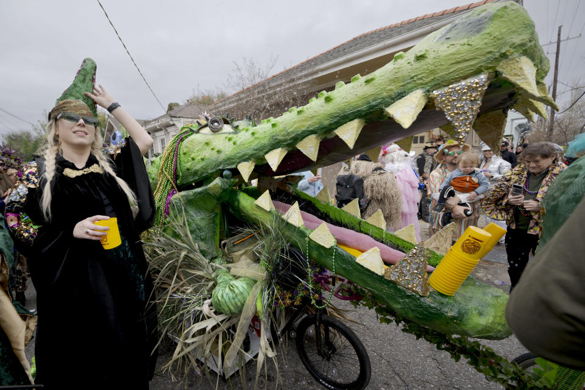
<question>What's the distance from my viewpoint to the green gourd (m)?</question>
<answer>The depth is 1.83 m.</answer>
<question>Checking: how far is the person holding phone at 524,203 from my camera right now (m)?</question>
<answer>I'd estimate 2.82 m.</answer>
<question>Tell me how far into the scene the surface at 358,190 sits, measured from the camera. Use m.</question>
<answer>The camera is 4.09 m from the surface at 358,190.</answer>
<question>Estimate how far from the lens the surface at 47,206 is. Use m.</question>
<answer>It's roughly 1.57 m from the lens.</answer>
